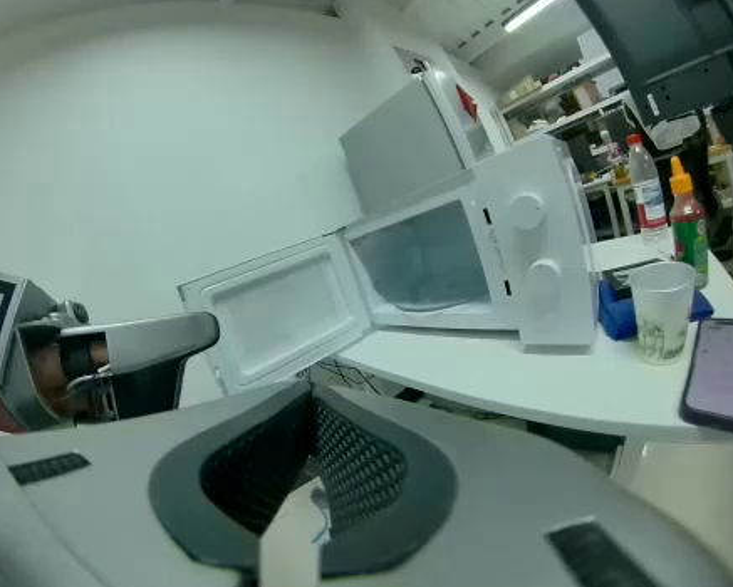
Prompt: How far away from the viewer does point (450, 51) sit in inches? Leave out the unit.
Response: 99.4

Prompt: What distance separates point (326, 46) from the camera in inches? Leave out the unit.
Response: 49.9

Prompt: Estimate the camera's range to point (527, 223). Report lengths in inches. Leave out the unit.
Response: 10.5

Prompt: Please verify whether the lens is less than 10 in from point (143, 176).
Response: No.

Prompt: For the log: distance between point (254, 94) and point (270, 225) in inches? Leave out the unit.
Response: 28.6

